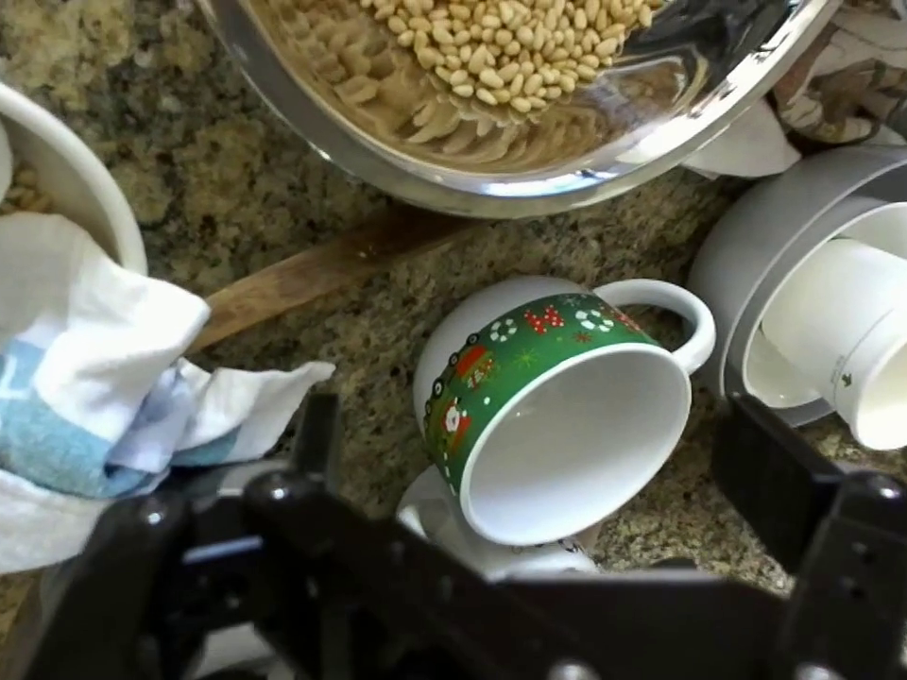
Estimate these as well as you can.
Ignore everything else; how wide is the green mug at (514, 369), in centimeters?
12.8 cm
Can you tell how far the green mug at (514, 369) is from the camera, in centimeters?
27.9 cm
